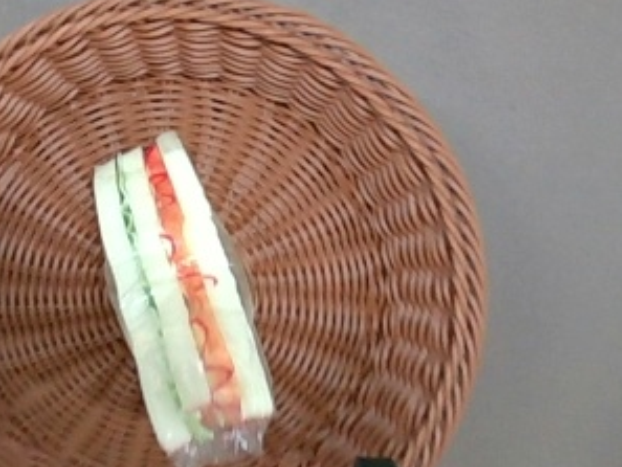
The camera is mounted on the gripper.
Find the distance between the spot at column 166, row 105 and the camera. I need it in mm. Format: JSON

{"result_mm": 402}

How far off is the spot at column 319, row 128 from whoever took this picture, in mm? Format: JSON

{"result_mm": 418}

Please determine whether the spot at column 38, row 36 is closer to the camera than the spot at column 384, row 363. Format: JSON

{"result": true}

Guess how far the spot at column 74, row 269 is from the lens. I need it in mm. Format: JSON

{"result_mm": 403}

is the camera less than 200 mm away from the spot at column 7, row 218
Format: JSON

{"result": false}

